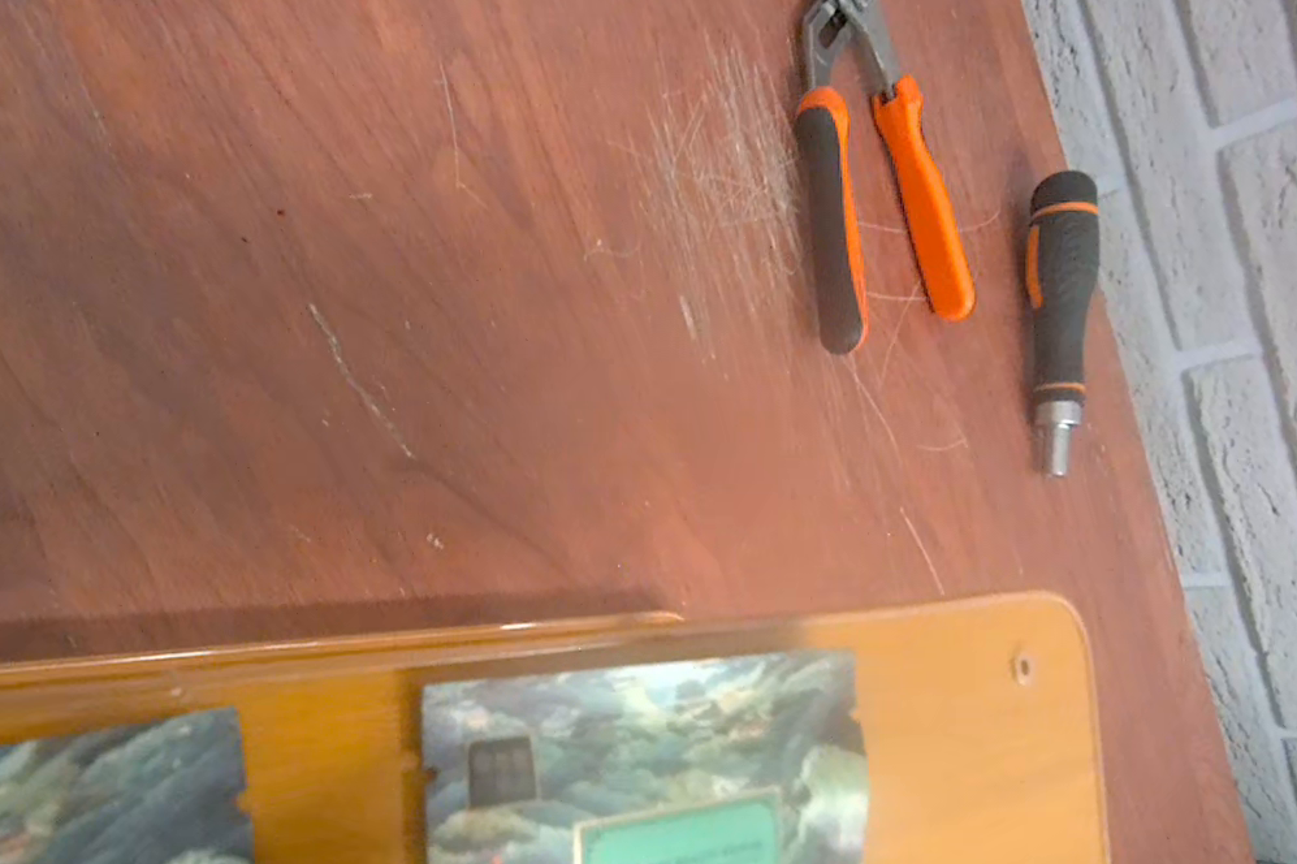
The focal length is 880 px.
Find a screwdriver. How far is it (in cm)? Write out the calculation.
Pixel: (1066, 198)
Edges: (1059, 172), (1066, 474)
Size in pixels = √((1066 - 1059)² + (474 - 172)²) = 302 px
True size ≈ 15.3 cm
Depth = focal length × true size / size in pixels = 880 × 15.3 / 302 = 44.6 cm
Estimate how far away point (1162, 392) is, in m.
0.59
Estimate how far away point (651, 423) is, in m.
0.33
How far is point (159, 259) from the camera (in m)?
0.24
